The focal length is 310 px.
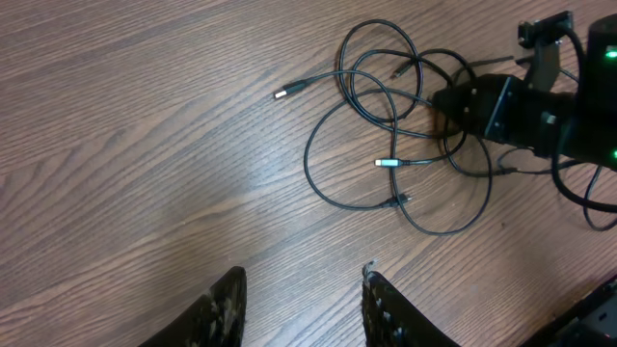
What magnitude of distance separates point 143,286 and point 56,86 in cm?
23.5

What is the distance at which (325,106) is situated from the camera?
0.394m

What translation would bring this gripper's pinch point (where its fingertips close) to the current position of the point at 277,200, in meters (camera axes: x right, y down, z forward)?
(-0.038, -0.001, 0.281)

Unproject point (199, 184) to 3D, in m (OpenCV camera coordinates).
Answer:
(-0.126, 0.012, 0.358)

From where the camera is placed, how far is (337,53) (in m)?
0.400

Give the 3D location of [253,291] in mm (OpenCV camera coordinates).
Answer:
(-66, 138, 366)

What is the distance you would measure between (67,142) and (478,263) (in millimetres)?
529

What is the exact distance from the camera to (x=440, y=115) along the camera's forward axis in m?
0.428

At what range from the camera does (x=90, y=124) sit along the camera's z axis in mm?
336

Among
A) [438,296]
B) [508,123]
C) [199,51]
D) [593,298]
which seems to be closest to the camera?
[508,123]

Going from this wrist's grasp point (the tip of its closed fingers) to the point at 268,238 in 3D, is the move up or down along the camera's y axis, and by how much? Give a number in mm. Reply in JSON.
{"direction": "down", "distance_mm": 43}

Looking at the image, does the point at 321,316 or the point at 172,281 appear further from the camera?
the point at 321,316

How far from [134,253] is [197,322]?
0.331m

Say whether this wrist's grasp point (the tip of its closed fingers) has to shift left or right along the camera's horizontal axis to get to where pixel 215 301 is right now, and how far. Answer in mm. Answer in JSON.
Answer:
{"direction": "left", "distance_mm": 20}

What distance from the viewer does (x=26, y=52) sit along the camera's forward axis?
0.327 metres

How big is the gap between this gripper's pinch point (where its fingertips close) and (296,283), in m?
0.299

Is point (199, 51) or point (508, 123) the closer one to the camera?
point (508, 123)

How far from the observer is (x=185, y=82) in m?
0.359

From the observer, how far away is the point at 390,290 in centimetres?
7.6

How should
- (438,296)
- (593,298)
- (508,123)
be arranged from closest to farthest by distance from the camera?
1. (508,123)
2. (438,296)
3. (593,298)

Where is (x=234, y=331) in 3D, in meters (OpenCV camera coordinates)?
(-0.020, 0.043, 0.085)

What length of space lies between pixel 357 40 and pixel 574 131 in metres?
0.256

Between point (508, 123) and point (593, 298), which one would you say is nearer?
point (508, 123)

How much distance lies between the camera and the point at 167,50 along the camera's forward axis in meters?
0.356

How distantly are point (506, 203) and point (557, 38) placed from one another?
22.6 cm

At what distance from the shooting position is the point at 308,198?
15.14 inches

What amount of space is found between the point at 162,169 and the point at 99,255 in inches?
4.42
